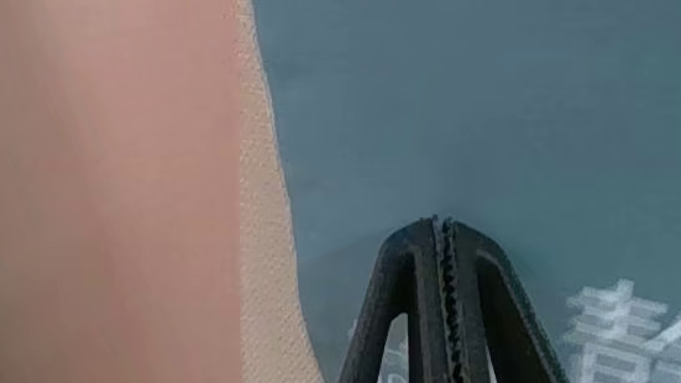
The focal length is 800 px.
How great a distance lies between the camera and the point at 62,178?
42.0 centimetres

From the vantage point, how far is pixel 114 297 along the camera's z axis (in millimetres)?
431

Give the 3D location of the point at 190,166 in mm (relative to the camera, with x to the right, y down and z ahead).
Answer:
(-68, -11, 367)

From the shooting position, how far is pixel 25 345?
498 mm

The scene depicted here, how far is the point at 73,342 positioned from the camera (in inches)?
18.39

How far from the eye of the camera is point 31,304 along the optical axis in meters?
0.48

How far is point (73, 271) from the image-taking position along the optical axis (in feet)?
1.45

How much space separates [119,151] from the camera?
0.39 meters

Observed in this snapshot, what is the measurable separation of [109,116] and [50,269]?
4.70 inches

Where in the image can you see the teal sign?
(558, 150)

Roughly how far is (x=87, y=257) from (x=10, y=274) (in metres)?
0.08

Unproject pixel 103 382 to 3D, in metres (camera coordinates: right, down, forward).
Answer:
(-0.141, 0.112, 0.463)

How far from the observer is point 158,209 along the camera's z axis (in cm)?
38.8
